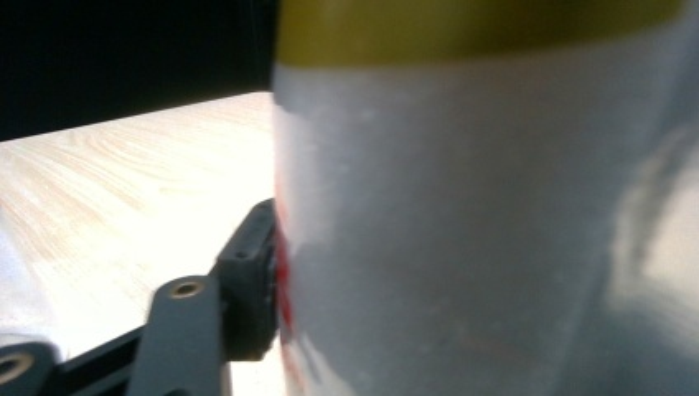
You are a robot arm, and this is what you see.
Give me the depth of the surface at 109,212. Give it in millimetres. 287 millimetres
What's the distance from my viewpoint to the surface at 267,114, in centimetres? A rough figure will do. 53 centimetres
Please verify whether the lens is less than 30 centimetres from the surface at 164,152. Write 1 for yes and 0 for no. 0
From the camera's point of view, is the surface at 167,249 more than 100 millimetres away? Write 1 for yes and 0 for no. 1
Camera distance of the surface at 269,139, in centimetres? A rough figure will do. 43 centimetres
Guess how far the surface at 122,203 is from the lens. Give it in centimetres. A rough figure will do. 30 centimetres
